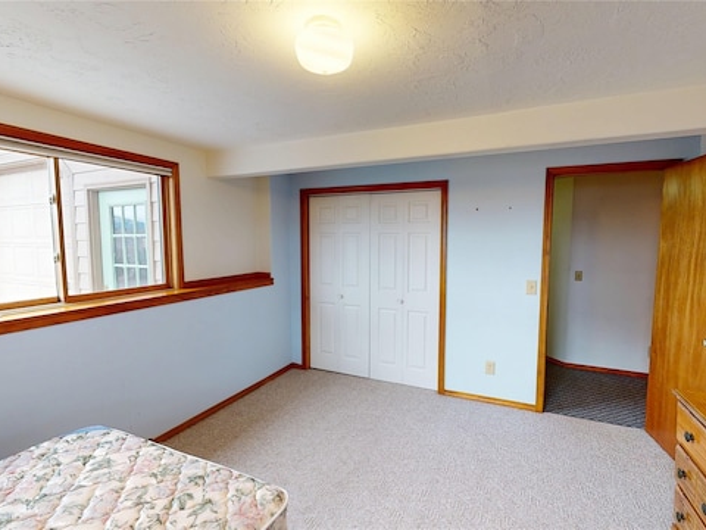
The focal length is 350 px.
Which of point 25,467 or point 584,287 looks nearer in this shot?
point 25,467

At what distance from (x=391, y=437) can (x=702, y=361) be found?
76.8 inches

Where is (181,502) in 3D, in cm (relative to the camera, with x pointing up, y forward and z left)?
(-79, 119, 57)

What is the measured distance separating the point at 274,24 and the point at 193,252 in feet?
7.20

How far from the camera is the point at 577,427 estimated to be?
2629 millimetres

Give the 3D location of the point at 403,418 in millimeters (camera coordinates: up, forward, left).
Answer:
(-1222, 2809, -410)

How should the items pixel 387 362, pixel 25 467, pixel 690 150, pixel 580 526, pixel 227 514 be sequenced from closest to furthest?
pixel 227 514, pixel 25 467, pixel 580 526, pixel 690 150, pixel 387 362

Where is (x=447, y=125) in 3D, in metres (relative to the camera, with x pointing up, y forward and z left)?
(0.89, 2.25, -0.61)

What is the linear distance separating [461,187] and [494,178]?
11.0 inches

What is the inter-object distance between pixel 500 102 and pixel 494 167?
3.44ft

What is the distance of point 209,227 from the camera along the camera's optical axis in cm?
317

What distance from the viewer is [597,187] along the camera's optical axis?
3760 mm

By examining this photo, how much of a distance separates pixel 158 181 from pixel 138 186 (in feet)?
0.45

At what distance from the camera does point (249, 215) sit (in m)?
3.57

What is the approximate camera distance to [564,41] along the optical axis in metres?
1.35

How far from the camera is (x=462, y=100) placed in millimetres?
1929

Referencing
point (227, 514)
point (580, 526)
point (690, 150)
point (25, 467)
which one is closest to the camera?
point (227, 514)

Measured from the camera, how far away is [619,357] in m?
3.74

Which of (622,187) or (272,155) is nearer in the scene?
(272,155)

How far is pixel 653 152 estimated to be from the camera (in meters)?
2.47

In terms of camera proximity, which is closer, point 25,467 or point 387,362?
point 25,467

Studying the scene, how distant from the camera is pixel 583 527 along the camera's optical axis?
5.62 ft

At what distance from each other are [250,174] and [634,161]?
2.91 metres
